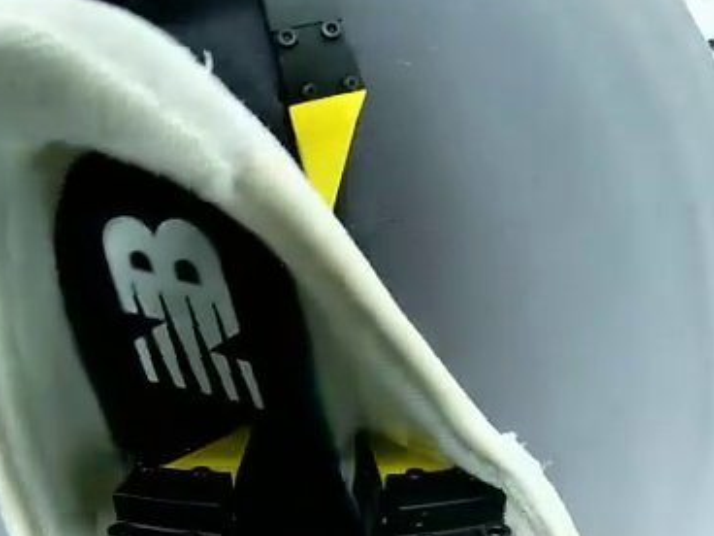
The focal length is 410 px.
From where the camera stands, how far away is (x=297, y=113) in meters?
0.10

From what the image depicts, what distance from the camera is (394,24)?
147mm

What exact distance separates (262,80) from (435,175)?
0.237 ft

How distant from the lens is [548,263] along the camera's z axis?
159 mm

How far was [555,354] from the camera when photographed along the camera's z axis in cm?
16.1

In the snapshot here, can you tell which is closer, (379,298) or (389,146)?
(379,298)

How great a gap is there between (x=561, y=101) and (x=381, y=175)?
10.0 centimetres

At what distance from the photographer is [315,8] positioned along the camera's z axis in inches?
3.73

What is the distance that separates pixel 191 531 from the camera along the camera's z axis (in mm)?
64

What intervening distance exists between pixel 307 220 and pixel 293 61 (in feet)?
0.16

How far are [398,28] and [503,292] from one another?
0.373ft

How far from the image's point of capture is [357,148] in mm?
143

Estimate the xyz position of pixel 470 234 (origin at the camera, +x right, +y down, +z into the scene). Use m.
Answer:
(0.043, -0.013, 0.151)

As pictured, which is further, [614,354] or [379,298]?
[614,354]

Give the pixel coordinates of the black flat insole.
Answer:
(177, 313)

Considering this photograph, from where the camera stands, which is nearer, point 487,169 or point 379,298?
point 379,298

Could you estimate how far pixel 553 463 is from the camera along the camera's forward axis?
162mm

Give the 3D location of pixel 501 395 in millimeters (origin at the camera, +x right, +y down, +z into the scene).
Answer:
(60, 51, 155)
